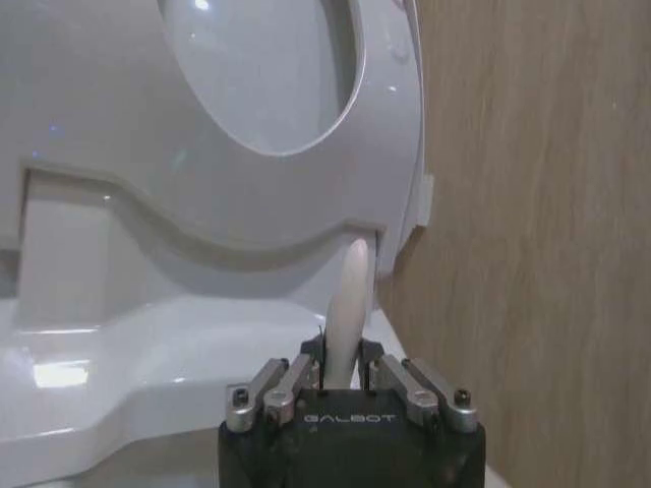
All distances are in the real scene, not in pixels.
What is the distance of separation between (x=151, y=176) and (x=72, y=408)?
12.4 cm

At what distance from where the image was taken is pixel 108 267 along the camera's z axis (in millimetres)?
249

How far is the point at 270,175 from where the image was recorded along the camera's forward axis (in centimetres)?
29.5

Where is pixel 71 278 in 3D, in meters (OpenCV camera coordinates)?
(-0.180, 0.016, 0.233)

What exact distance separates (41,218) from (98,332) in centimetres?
6.9

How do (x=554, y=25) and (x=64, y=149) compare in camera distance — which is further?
(x=554, y=25)

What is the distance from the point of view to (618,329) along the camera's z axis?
17.29 inches

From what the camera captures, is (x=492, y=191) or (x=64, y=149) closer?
(x=64, y=149)

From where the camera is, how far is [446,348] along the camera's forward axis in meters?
0.654

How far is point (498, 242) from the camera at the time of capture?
0.590m

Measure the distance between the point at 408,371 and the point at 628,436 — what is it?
0.447m

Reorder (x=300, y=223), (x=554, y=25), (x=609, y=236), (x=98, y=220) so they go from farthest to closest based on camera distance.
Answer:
(x=554, y=25)
(x=609, y=236)
(x=300, y=223)
(x=98, y=220)

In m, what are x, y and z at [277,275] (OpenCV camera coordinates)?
(-0.050, 0.020, 0.330)

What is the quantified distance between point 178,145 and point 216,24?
0.471ft

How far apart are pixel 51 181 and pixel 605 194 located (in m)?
0.636

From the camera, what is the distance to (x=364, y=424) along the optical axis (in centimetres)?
12.6

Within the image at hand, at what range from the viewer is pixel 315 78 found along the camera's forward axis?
0.380 m

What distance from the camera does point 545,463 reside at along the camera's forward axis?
48.8 cm

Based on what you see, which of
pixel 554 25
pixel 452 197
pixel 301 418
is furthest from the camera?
pixel 452 197

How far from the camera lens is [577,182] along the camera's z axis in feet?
1.630

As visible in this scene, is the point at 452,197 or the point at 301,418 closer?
the point at 301,418

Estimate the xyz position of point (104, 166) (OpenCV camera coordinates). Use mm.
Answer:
(-155, -43, 231)

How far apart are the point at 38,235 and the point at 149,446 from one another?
0.130 metres
